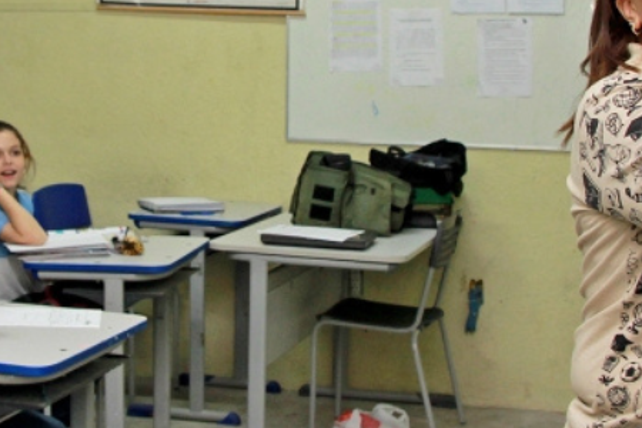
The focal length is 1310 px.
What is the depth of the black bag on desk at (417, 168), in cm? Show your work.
Edges: (371, 149), (466, 172)
Real size ~ 35.6 cm
Size in pixels = sqrt((466 - 371)**2 + (172 - 149)**2) = 98 px
Depth = focal length * real size / size in pixels = 1310 * 35.6 / 98 = 475.9 cm
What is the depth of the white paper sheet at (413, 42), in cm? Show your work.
Edges: (416, 7), (416, 86)
Real size ~ 30.6 cm
Size in pixels = 86 - 7 = 79 px
Depth = focal length * real size / size in pixels = 1310 * 30.6 / 79 = 507.4 cm
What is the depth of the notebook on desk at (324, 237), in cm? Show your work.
Edges: (260, 233), (375, 241)
Real size ~ 37.4 cm
Size in pixels = sqrt((375 - 260)**2 + (241 - 233)**2) = 115 px
Depth = focal length * real size / size in pixels = 1310 * 37.4 / 115 = 426.0 cm
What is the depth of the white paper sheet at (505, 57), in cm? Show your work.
Edges: (505, 16), (505, 97)
Real size ~ 30.9 cm
Size in pixels = 97 - 16 = 81 px
Depth = focal length * real size / size in pixels = 1310 * 30.9 / 81 = 499.7 cm
